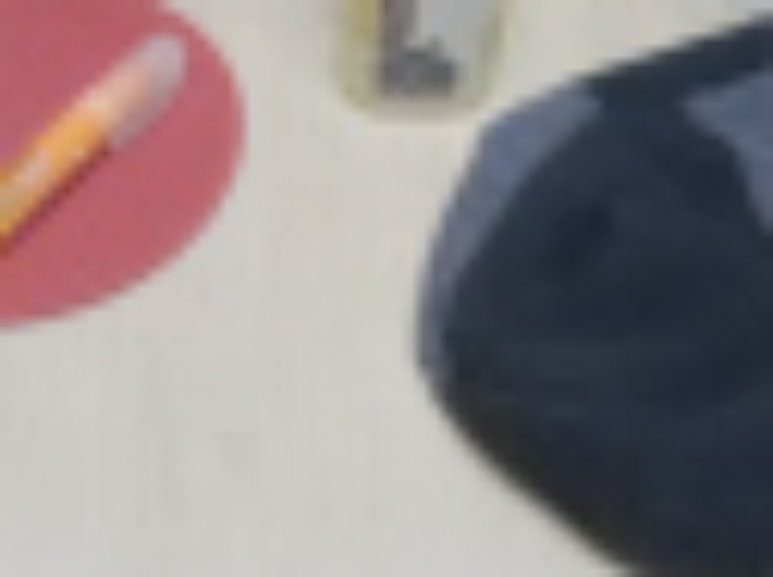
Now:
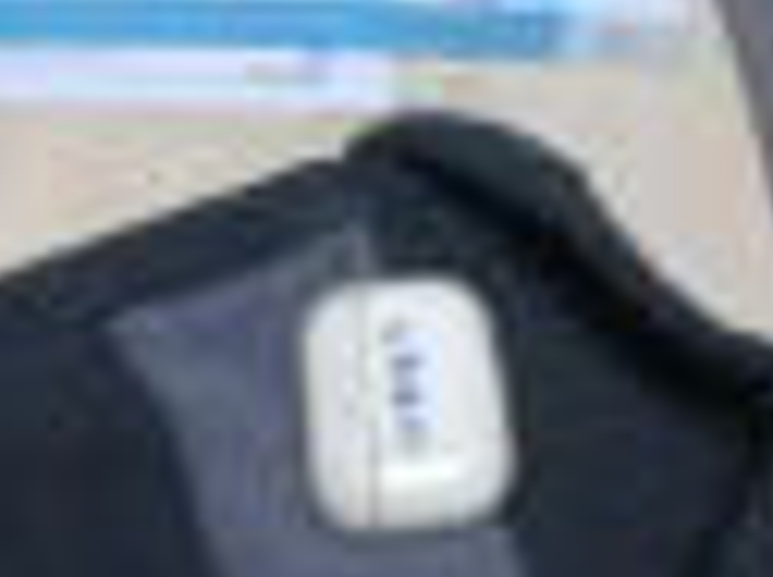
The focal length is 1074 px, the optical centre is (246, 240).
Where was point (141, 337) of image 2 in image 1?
[698, 112]
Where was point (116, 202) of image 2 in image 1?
[617, 49]
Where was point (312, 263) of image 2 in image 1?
out of view
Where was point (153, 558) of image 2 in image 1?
[748, 229]
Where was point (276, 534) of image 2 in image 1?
out of view
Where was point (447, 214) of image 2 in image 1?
out of view
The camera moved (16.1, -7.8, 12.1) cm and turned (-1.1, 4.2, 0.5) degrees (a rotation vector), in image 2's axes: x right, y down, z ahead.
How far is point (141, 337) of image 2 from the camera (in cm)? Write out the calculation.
Match in image 1: (698, 112)
Lens distortion: too large to triangulate
Depth ≈ 25.3 cm
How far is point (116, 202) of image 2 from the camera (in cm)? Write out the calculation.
Match in image 1: (617, 49)
Lens distortion: too large to triangulate
Depth ≈ 31.3 cm
